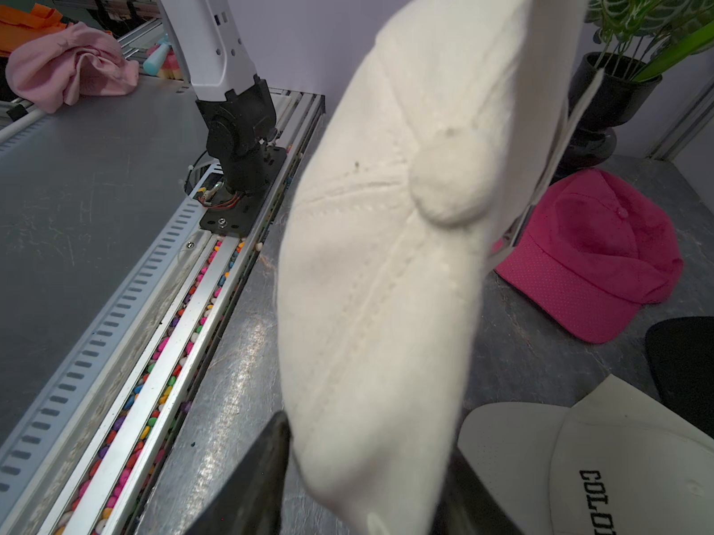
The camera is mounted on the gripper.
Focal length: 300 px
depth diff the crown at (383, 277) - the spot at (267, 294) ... -31.1 centimeters
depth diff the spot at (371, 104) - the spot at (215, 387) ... -23.5 centimeters
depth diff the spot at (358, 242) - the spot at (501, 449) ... -22.5 centimeters
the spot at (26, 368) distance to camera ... 30.4 centimeters
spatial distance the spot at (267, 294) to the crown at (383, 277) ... 33.3 centimeters
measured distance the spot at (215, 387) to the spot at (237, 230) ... 19.8 centimeters
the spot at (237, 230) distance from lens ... 41.7 centimeters
